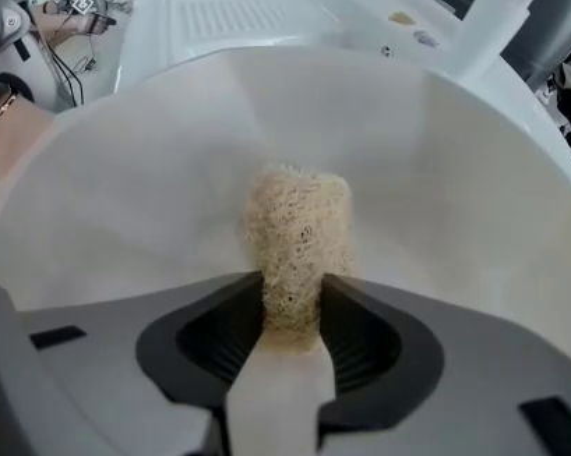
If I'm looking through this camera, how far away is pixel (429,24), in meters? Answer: 0.169 meters
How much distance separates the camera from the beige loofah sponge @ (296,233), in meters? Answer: 0.102 meters
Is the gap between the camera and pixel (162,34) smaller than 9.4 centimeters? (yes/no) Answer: No
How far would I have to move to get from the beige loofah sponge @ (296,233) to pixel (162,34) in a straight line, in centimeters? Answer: 30.5 centimeters
